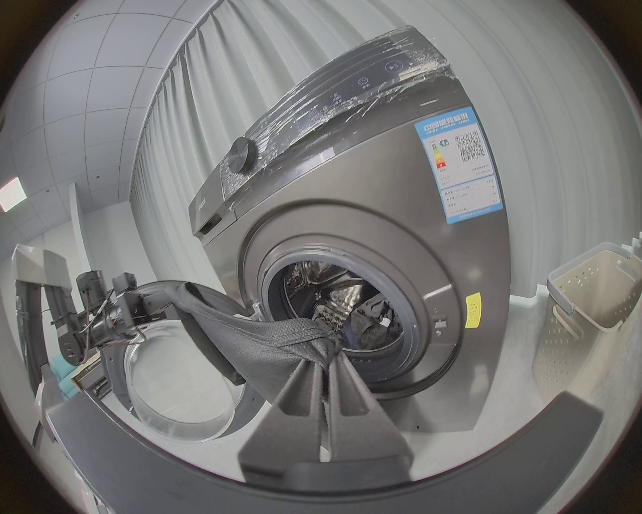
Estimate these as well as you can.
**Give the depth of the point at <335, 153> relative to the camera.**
185 millimetres

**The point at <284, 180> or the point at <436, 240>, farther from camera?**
the point at <284, 180>

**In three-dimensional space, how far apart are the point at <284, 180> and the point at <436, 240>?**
210 millimetres

